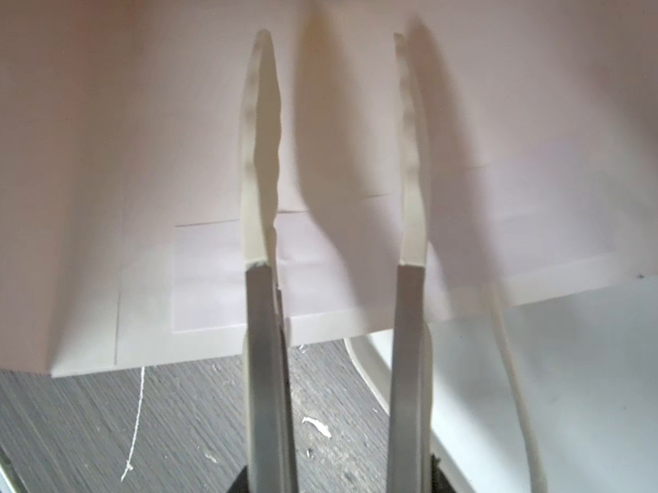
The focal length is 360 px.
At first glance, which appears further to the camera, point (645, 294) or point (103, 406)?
point (103, 406)

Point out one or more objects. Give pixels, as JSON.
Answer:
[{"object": "loose cord handle", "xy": [526, 424]}]

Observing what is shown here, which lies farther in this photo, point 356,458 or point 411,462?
point 356,458

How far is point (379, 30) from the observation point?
14.3cm

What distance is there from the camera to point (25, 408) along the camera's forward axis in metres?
0.230

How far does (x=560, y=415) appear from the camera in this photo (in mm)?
145

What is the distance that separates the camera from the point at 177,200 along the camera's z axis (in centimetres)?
13.7

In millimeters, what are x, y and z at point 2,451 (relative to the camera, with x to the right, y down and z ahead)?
(-209, 124, 234)

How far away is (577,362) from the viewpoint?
0.144 meters

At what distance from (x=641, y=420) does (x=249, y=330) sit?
0.522ft

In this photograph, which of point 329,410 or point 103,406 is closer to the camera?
point 329,410

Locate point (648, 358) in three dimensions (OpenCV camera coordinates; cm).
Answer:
(12.8, 4.2, 13.7)

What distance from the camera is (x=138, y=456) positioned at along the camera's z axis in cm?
20.5

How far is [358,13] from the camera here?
5.73 inches

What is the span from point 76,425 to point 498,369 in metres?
0.240

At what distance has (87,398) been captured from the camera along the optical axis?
0.217 metres

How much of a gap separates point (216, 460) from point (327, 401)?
0.070 m

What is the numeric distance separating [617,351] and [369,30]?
0.155 m
